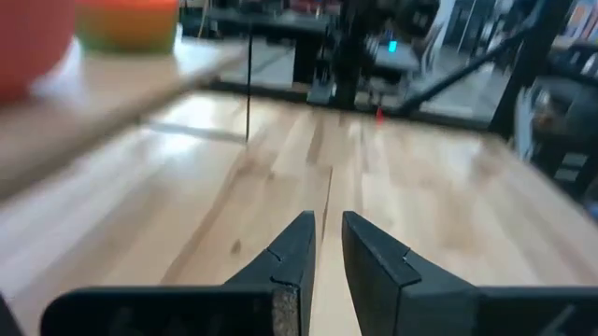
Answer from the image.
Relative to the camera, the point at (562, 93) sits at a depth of 0.635 metres.
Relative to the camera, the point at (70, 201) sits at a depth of 0.335 metres.
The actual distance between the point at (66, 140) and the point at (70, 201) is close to 0.222 metres.
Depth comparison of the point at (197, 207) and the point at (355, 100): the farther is the point at (355, 100).
